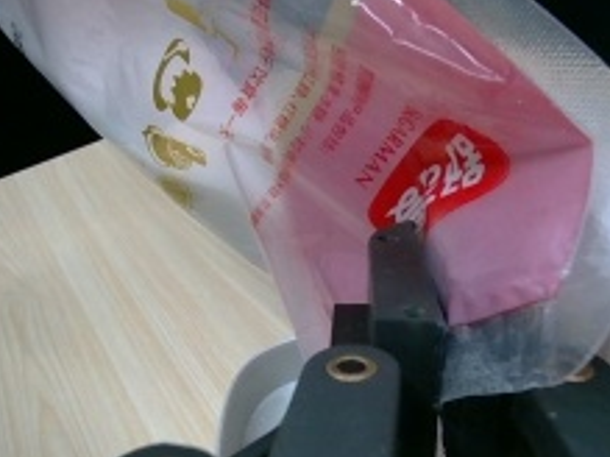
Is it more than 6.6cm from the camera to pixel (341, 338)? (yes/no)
yes
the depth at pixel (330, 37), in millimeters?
Depth: 112mm.
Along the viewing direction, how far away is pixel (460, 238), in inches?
Looks like 3.6in.
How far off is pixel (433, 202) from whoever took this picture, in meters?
Around 0.103m.
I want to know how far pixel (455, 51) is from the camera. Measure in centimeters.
Somewhere near 9.0cm.
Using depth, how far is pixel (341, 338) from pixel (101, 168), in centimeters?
About 50.8cm.
